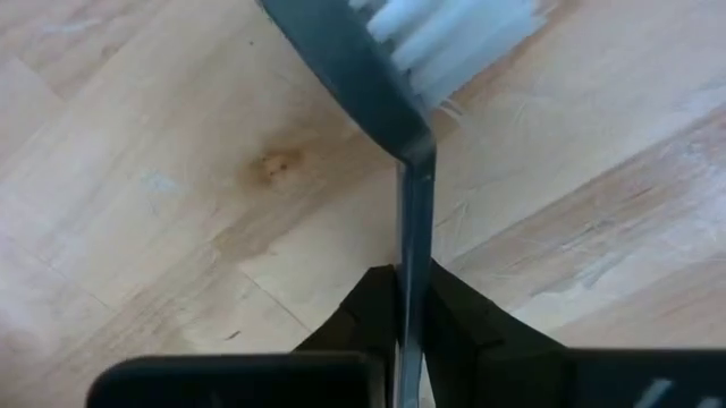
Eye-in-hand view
What's the depth to the point at [238, 112]? No need to be exact.
Answer:
86 millimetres
how far away is the point at [674, 243] from the camera in this shot
No need to be exact.
Answer:
102 millimetres
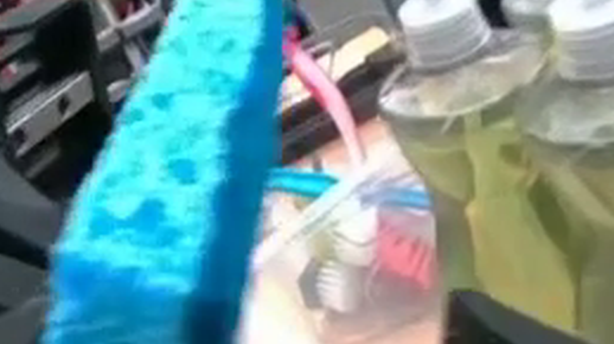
What's the depth to the sponge located at [150, 274]? No need to be exact.
Answer:
61 millimetres
how far away is the point at [13, 29] from the camera in this shot
No need to be exact.
Answer:
192 millimetres
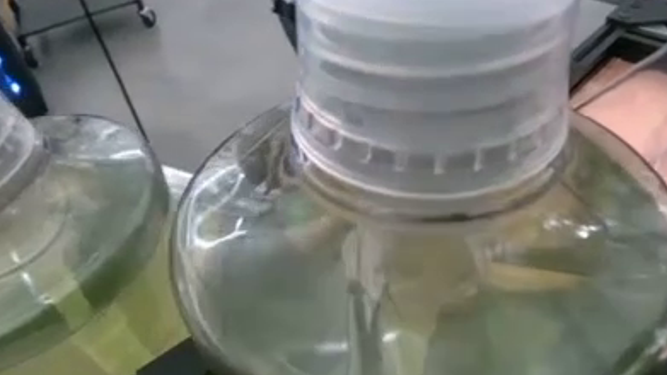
What's the depth to the white pump collar located at [437, 103]? No need to be exact.
Answer:
61 millimetres
how far away is the point at [352, 116] from the camera in this shot
No need to be exact.
Answer:
65 millimetres
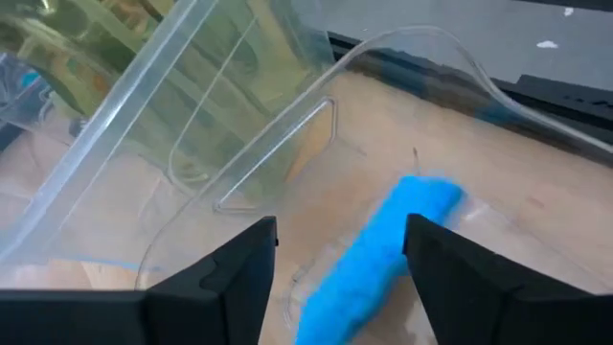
What's the depth to the light-blue sponge located at [384, 250]? No need to be exact.
Answer:
178 millimetres
how far away is the point at [131, 47] from the camera in this shot
No need to be exact.
Answer:
154 millimetres
